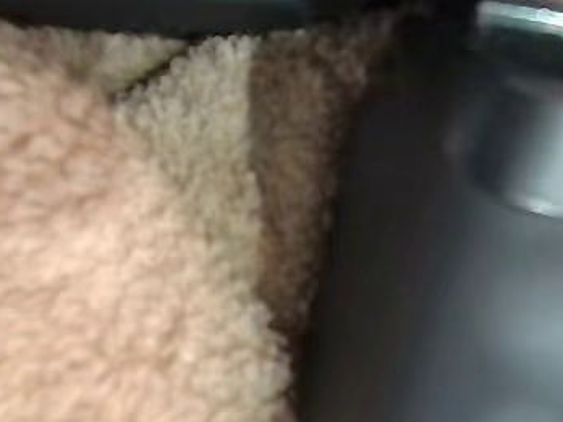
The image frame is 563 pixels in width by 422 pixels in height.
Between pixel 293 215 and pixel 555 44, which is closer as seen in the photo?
pixel 555 44

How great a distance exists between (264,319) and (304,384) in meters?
0.01

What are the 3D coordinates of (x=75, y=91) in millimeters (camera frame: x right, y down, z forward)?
(-29, -17, 66)

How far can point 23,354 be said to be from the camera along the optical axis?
6.1 centimetres

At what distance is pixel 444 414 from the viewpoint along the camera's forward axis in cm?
6.4

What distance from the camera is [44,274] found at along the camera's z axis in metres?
0.06

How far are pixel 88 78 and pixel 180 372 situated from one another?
0.04 meters

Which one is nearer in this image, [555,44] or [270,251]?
[555,44]

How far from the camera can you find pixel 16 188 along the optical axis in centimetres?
6.5

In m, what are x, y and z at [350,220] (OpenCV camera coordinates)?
(0.010, 0.001, 0.071)

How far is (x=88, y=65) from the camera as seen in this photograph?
67 millimetres

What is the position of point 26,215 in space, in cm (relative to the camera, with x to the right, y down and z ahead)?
(-3.4, 0.1, 6.4)

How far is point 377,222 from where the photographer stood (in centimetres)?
6.7

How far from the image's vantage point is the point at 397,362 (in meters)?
0.07

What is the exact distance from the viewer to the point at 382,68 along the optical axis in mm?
64

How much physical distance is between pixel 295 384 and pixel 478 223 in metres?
0.04

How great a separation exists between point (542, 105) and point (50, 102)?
59mm

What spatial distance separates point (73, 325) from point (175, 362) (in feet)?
0.05

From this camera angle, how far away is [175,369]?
69 millimetres
